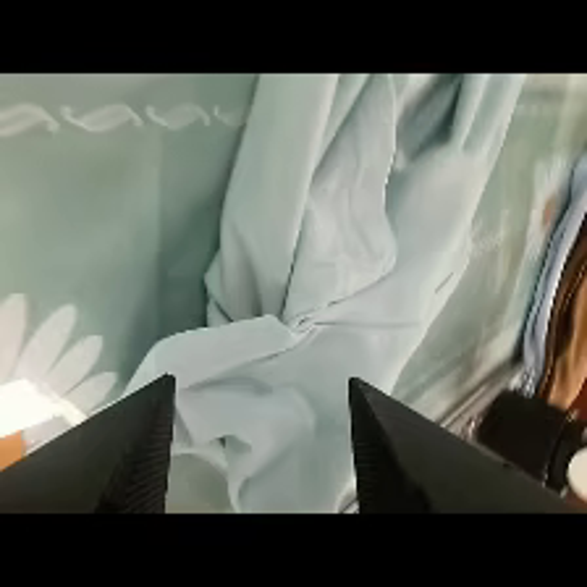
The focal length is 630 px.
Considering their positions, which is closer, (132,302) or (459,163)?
(132,302)

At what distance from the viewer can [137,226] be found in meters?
0.244

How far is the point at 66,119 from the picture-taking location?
0.209 m

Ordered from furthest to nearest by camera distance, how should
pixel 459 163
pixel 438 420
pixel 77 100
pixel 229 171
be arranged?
1. pixel 438 420
2. pixel 459 163
3. pixel 229 171
4. pixel 77 100

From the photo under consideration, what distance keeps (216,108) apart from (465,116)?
237 millimetres

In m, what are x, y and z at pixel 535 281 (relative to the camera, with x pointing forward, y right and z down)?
(0.707, 0.295, -0.025)

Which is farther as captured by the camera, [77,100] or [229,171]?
[229,171]

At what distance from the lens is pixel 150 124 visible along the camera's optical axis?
9.27 inches

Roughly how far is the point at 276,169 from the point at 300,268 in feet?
0.184

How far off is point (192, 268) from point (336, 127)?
0.112 m

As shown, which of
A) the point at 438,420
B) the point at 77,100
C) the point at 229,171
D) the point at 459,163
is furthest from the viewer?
the point at 438,420

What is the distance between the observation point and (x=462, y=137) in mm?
438

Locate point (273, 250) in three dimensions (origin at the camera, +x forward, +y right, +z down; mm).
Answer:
(298, 0, -25)

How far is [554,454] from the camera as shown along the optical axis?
0.611 metres

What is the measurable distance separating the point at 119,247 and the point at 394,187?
0.208 metres

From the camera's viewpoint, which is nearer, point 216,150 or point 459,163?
point 216,150

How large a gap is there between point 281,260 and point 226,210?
0.040m

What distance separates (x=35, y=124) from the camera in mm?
202

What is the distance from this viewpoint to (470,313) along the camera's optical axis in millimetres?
567

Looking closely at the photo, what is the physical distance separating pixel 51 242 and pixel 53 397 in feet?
0.193

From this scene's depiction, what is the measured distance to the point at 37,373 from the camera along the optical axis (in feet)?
0.742

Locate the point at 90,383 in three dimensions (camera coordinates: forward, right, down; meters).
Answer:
(0.246, -0.072, 0.031)

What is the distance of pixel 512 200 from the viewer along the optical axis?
0.567 m
